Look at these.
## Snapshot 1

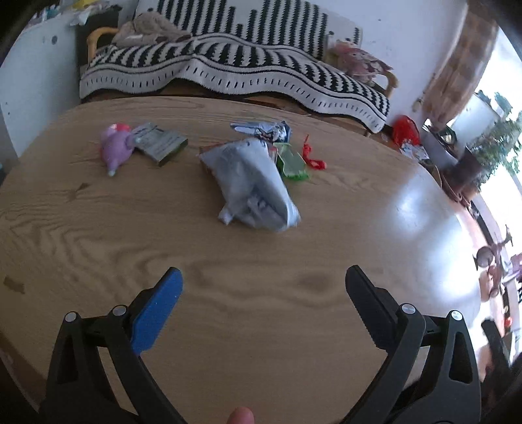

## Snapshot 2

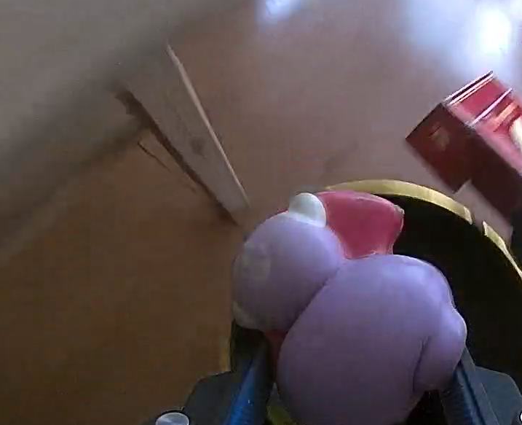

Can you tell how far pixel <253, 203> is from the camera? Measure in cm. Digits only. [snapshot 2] 62.7
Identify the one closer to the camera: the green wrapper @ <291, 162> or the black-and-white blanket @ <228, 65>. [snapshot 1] green wrapper
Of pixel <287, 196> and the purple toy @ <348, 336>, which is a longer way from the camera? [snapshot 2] pixel <287, 196>
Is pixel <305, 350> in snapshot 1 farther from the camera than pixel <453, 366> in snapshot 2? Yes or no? yes
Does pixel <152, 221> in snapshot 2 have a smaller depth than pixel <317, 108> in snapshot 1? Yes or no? yes
